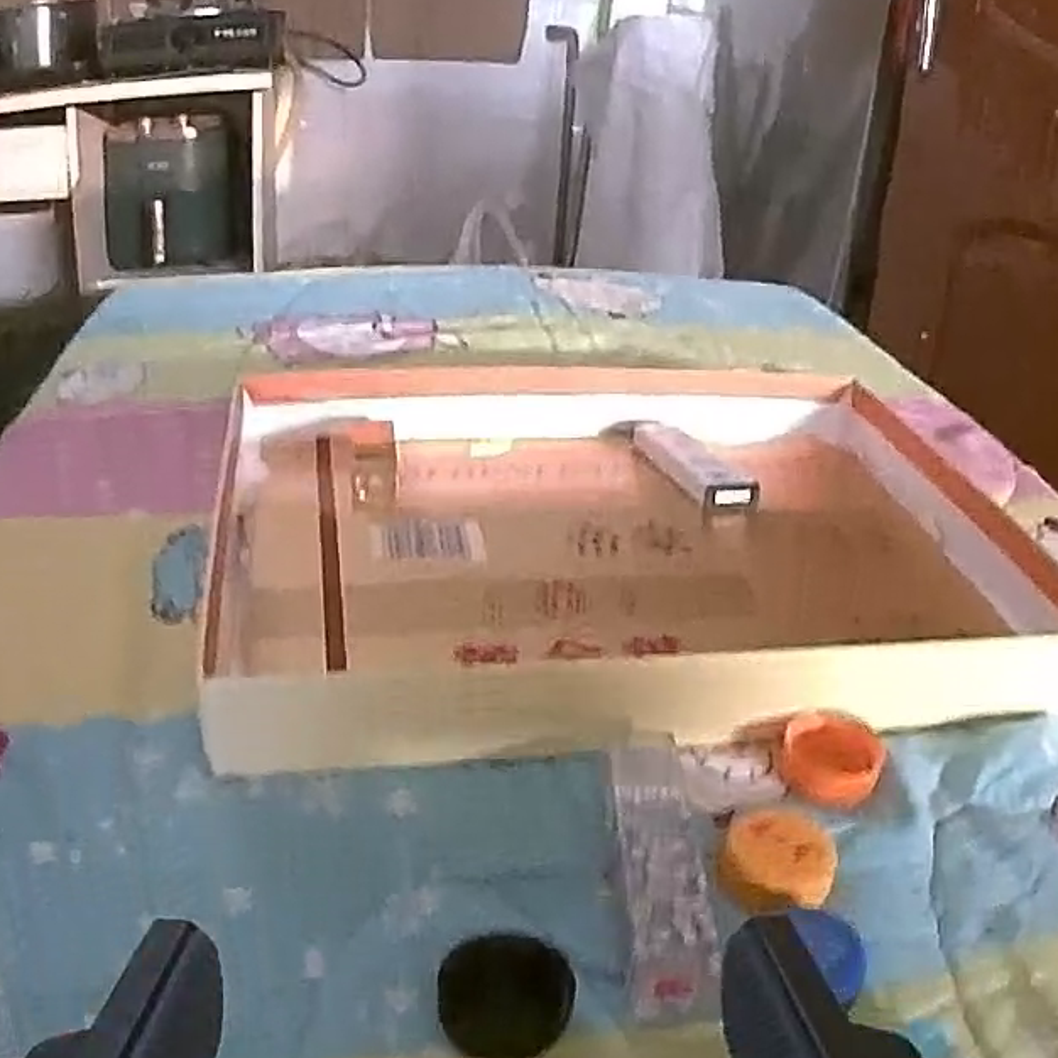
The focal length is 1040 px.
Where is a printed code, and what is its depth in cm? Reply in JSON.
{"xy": [401, 536], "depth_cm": 37.8}
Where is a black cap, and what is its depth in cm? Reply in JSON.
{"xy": [504, 994], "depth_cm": 21.8}
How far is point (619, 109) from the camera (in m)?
1.429
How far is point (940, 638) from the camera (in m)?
0.352
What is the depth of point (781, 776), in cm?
29.1
